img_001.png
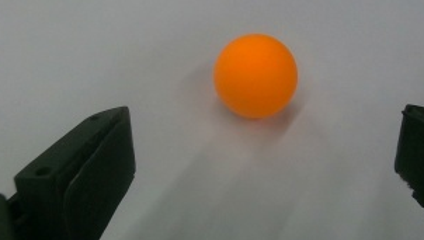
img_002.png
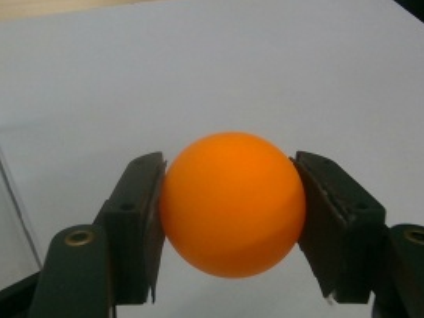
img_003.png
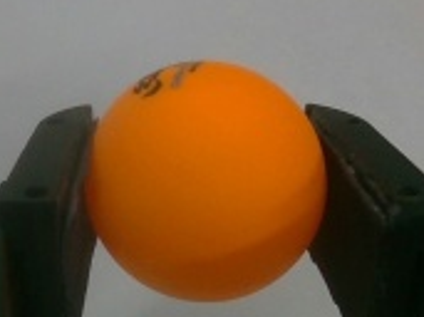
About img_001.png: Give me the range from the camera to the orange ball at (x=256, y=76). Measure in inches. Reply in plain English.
Maybe 5 in.
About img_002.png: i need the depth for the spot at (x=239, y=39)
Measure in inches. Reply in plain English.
Its depth is about 14 in.
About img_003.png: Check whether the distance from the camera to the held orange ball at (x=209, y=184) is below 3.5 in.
Yes.
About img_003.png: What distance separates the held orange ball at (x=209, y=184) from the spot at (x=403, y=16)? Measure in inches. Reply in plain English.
12 in or so.
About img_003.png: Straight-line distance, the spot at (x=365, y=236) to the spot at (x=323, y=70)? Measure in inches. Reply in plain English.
About 9 in, straight-line.
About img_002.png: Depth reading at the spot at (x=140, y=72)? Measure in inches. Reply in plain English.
Somewhere near 11 in.
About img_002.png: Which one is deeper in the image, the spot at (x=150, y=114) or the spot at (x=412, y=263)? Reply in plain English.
That would be the spot at (x=150, y=114).
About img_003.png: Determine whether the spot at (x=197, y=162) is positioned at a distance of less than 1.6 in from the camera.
No.
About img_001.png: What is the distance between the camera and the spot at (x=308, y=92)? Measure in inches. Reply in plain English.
Looks like 7 in.
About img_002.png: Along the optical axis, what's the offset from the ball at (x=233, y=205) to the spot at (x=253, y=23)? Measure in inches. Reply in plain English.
Roughly 12 in farther from the camera.
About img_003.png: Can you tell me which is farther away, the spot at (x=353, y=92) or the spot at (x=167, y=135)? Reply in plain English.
the spot at (x=353, y=92)
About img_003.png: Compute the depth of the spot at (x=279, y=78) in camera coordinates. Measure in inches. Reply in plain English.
It's 11 in away.
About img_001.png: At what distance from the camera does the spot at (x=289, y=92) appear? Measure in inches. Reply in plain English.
I'd say 5 in.
